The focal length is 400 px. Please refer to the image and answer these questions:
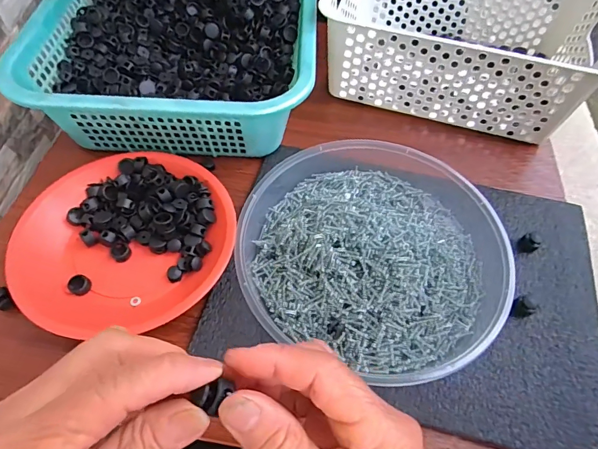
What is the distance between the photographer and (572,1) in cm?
48.1

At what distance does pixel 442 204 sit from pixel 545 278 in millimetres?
114

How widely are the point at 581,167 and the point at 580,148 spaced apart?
0.234ft

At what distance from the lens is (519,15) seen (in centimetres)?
51.4

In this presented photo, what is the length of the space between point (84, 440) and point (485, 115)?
1.550ft

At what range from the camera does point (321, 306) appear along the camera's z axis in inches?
12.81

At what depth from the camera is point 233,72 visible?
44.7cm

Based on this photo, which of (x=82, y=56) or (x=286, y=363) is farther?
(x=82, y=56)

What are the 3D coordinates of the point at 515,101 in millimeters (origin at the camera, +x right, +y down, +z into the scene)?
(232, -132, 424)

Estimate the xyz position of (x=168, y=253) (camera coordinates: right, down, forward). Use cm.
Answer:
(-12.4, 2.8, 37.8)

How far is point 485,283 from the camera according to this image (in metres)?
0.35

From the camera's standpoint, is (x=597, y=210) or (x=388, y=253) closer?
(x=388, y=253)

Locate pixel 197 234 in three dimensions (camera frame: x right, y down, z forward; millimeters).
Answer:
(-97, 10, 379)

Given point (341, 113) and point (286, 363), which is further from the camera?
point (341, 113)

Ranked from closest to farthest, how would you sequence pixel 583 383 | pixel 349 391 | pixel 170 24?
pixel 349 391, pixel 583 383, pixel 170 24

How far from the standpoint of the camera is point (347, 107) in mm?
499

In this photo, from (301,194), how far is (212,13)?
0.861 feet

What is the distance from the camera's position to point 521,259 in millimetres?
378

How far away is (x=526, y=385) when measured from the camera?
31.7cm

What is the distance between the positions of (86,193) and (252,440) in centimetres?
32.3

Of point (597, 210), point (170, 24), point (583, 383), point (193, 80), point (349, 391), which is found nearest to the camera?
point (349, 391)

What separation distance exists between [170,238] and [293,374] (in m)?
0.24

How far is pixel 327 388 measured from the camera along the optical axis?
166mm
